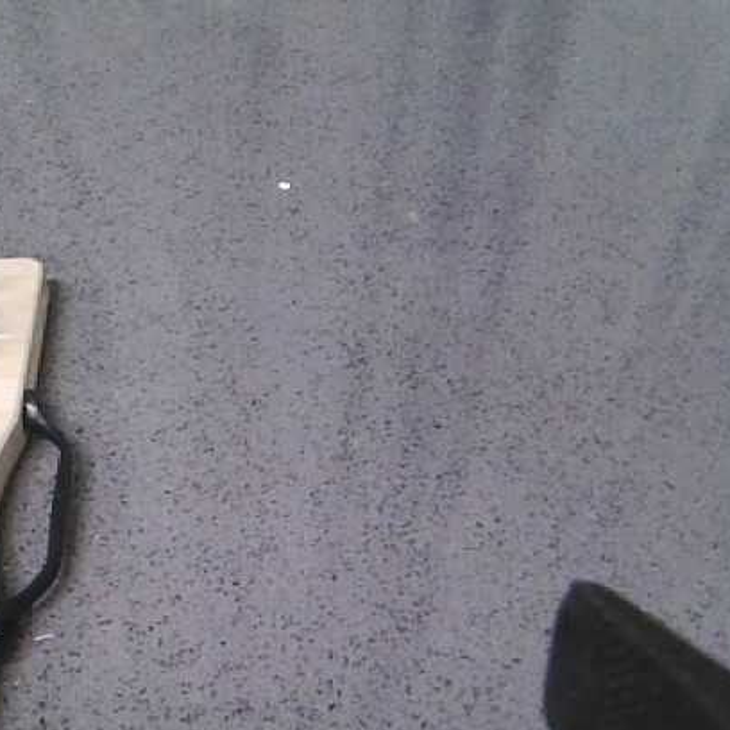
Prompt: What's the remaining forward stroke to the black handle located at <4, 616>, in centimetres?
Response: 15.1 cm

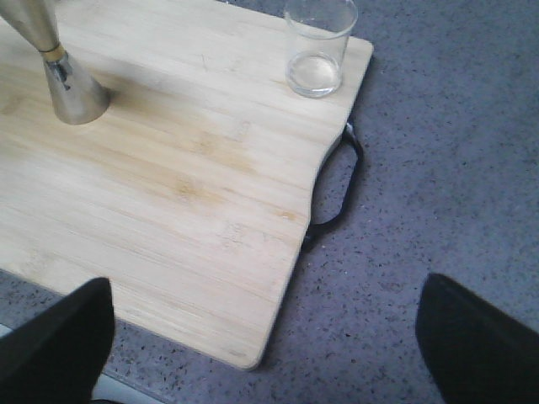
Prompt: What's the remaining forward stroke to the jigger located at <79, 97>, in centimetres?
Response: 19.9 cm

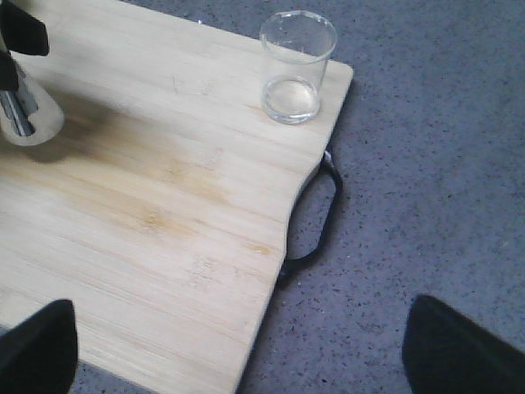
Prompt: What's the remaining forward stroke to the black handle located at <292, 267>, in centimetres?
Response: 14.4 cm

